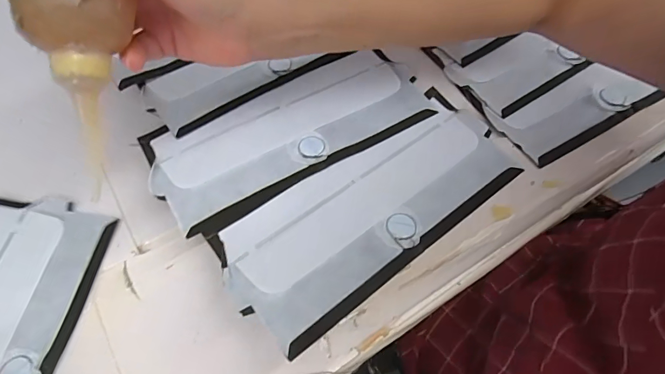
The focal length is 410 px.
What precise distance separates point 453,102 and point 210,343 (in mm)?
278

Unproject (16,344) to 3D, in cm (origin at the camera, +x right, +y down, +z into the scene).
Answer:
(-21.2, 10.6, 27.6)

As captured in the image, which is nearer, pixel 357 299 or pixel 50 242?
pixel 357 299

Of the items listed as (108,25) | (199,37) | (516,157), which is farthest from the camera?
(516,157)

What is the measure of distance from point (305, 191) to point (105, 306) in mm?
164

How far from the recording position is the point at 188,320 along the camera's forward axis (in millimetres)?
294

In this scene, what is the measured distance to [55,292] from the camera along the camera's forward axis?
0.963 feet

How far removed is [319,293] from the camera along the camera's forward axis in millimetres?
275

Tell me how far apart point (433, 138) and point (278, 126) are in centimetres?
13.2

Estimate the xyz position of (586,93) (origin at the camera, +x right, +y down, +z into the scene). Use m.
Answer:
(0.234, -0.086, 0.379)

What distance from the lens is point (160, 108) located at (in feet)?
1.157

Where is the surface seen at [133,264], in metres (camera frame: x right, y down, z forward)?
(-0.150, 0.058, 0.310)

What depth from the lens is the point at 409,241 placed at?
29.6 cm

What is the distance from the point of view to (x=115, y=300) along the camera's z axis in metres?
0.296

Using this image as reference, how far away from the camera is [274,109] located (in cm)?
35.6

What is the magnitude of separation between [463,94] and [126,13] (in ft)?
0.903

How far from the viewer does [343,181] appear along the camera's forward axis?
323 mm

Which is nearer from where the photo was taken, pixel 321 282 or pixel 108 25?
pixel 108 25

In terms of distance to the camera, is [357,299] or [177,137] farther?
[177,137]

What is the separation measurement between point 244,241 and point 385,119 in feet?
0.528

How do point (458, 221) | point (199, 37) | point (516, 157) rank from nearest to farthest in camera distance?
point (199, 37) < point (458, 221) < point (516, 157)

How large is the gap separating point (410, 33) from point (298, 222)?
16.5cm

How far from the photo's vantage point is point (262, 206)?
1.008 ft
